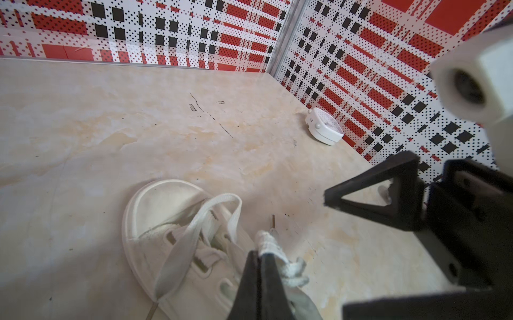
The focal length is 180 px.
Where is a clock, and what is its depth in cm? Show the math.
Position in the image: (325, 131)
Endpoints: (307, 114), (339, 140)
Size in the image = sqrt((339 - 307)**2 + (140 - 114)**2) = 41 px
Physical size ~ 10.2 cm
Depth = focal length * physical size / size in the image = 180 * 10.2 / 41 = 44.8 cm
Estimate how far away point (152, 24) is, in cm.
40.4
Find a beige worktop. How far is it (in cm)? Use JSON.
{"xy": [111, 124], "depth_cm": 26.5}
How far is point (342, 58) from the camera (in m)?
0.542
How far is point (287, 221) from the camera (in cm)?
27.3
